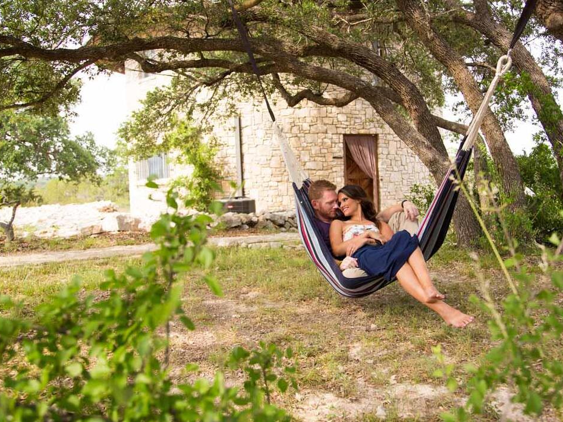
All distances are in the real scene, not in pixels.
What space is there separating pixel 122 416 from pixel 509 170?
4.42 meters

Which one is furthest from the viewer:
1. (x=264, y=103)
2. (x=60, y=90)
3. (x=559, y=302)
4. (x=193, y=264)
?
(x=264, y=103)

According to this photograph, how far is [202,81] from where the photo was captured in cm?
680

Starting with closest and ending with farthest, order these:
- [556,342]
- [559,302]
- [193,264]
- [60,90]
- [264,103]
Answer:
[193,264] < [556,342] < [559,302] < [60,90] < [264,103]

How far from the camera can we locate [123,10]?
417 cm

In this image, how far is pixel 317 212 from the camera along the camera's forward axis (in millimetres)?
3428

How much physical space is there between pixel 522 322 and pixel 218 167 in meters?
8.89

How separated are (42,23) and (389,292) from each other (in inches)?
132

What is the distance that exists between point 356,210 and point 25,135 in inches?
471

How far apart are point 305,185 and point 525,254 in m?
2.32

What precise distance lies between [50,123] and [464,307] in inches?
490

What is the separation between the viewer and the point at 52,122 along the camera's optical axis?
13.1 metres

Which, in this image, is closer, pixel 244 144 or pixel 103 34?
pixel 103 34

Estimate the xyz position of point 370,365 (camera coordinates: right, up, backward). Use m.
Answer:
(0.39, -0.67, -2.25)

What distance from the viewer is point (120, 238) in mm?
7866

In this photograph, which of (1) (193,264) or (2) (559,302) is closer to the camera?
(1) (193,264)

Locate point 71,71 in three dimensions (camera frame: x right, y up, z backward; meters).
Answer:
(-1.87, 1.24, -4.72)

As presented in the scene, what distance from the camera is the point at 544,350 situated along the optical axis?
2.19 meters

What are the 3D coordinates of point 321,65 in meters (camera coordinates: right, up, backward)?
(0.55, 1.96, -6.97)

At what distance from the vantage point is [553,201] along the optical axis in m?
4.76

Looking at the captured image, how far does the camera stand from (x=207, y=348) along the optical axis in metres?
2.63

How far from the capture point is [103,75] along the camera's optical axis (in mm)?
5113

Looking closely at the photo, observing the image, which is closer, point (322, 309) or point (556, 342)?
point (556, 342)
